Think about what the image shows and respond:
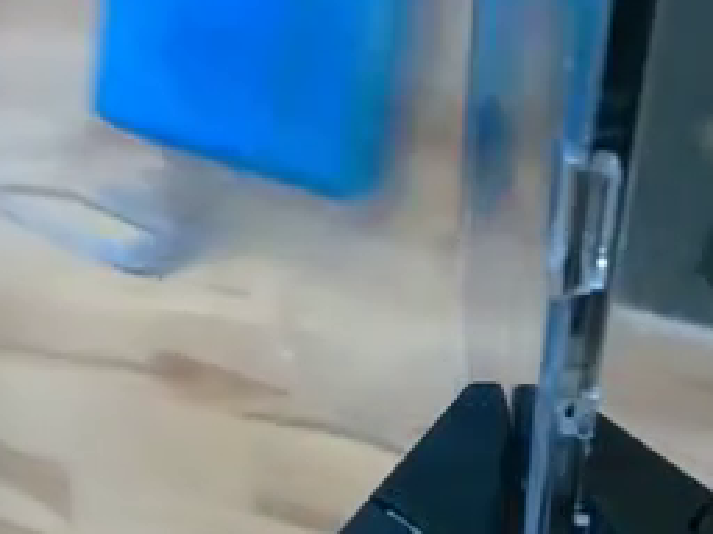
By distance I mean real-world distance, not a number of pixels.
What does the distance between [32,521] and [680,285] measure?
15.19 inches

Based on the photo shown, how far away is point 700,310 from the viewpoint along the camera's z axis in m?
0.290

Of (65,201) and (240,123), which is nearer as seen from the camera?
(240,123)

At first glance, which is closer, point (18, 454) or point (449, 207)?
point (449, 207)

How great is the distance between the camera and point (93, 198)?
477 mm

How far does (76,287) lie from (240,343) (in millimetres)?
117

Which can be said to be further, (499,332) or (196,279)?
(196,279)

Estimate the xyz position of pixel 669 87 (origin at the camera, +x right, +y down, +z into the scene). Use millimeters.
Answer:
(103, -59, 291)

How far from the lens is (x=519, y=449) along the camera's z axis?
95mm

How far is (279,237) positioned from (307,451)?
9.4 cm

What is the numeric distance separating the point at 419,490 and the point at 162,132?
329 mm

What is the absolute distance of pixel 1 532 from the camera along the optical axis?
0.534m

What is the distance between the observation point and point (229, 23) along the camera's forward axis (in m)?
0.363

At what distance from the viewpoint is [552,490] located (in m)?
0.081

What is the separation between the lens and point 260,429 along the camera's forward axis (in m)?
0.412

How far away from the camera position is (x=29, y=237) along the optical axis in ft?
1.674

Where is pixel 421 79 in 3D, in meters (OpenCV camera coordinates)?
(0.026, -0.073, 0.354)
